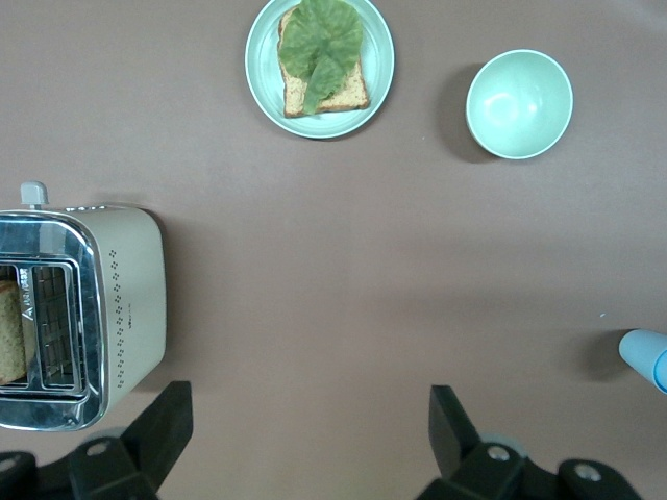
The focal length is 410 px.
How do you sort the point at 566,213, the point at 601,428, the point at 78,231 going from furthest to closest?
the point at 601,428 → the point at 566,213 → the point at 78,231

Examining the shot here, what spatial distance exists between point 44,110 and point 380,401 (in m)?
0.66

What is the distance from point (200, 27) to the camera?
1.809 ft

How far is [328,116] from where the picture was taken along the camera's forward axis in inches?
22.02

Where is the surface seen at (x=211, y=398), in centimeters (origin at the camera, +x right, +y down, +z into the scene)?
(-19.9, 22.8, 63.7)

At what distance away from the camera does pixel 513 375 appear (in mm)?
625

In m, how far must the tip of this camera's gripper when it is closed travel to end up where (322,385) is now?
0.49

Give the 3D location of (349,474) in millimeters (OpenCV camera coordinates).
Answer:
(21, 359, 654)

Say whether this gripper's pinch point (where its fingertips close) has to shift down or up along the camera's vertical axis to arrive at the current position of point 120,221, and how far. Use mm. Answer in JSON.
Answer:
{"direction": "up", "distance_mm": 103}

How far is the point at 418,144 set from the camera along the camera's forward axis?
22.56 inches

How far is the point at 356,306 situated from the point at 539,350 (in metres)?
0.29

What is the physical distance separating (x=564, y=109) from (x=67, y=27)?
2.237 feet

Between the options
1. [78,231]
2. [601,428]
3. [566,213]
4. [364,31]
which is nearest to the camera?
[78,231]

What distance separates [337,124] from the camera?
0.56 metres

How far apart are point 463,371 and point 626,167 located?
1.250 ft

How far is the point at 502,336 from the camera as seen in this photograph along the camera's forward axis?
0.62 meters

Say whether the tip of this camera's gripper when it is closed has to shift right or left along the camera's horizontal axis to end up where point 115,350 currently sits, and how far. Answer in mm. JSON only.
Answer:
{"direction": "left", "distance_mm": 244}

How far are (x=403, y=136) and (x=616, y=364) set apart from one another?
48.0 centimetres

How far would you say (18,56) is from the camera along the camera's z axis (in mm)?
560

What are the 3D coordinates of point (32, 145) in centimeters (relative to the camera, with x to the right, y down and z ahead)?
(-43.9, -15.8, 57.8)

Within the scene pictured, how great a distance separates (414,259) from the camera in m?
0.60

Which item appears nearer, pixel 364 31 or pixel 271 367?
pixel 364 31

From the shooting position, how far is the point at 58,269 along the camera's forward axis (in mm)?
443

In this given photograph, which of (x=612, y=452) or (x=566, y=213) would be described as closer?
(x=566, y=213)

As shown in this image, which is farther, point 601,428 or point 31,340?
point 601,428

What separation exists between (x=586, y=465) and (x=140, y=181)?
619 millimetres

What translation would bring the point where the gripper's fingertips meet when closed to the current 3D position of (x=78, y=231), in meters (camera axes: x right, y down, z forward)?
(-0.260, -0.086, 0.255)
